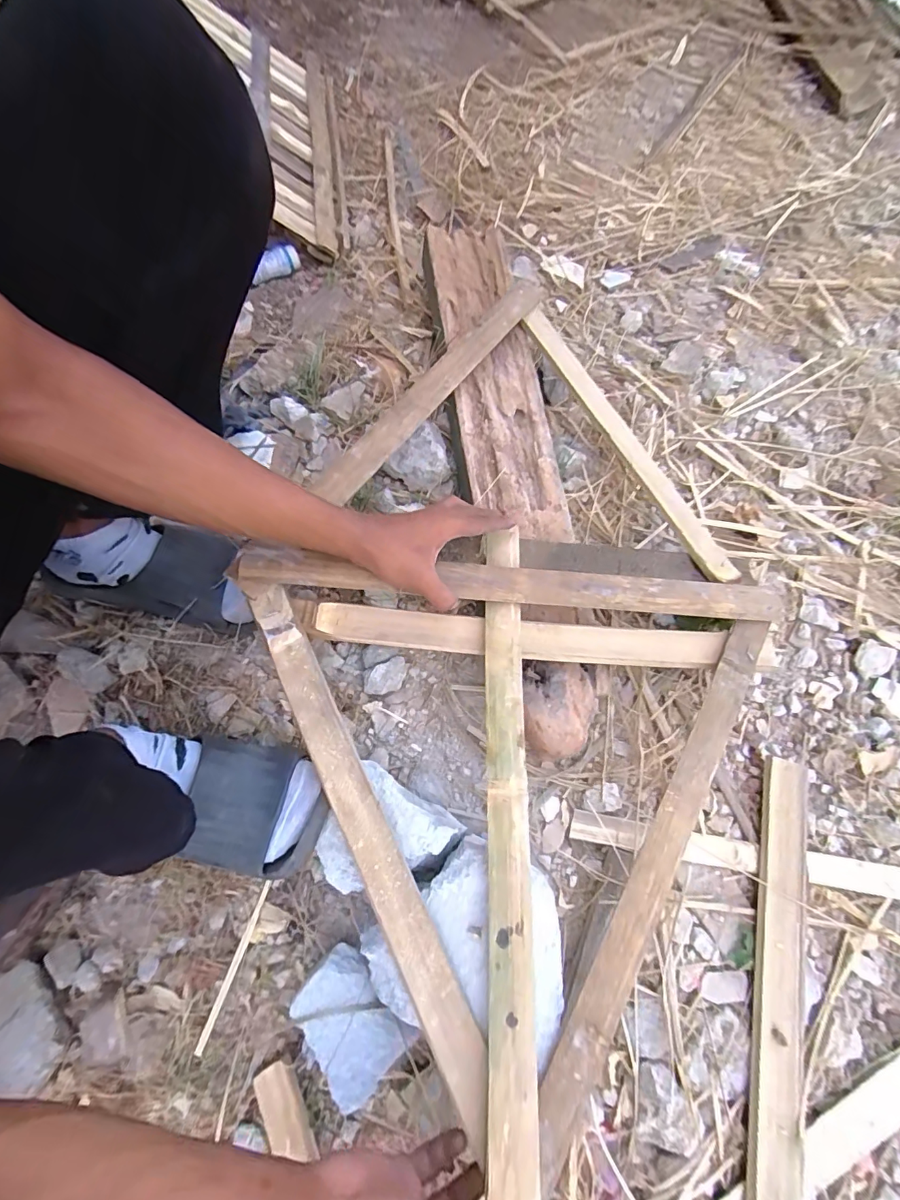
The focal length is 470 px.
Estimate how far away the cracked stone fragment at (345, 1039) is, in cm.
38.4
